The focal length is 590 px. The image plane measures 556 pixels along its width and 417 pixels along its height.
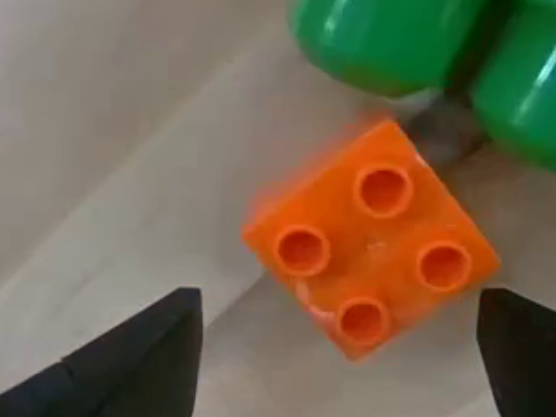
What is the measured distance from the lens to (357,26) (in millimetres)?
83

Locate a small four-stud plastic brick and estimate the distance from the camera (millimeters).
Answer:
(370, 240), 98 millimeters

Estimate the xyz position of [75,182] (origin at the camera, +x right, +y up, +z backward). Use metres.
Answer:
(-0.041, 0.005, -0.120)

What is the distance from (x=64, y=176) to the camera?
119mm

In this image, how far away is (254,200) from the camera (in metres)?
0.118

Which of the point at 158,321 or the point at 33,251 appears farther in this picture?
the point at 33,251

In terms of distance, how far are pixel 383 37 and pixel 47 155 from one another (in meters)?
0.072

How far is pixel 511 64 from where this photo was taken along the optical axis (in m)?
0.086

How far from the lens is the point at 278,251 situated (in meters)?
0.097

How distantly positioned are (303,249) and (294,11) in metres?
0.038

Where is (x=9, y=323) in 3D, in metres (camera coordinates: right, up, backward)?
(-0.060, -0.026, -0.131)

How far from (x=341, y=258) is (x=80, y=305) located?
6.2 cm

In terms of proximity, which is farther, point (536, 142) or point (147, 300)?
point (147, 300)

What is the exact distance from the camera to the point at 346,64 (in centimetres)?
8.7

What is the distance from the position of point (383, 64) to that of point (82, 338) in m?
0.089

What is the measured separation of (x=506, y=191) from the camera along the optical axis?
0.114 m

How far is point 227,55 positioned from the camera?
110mm
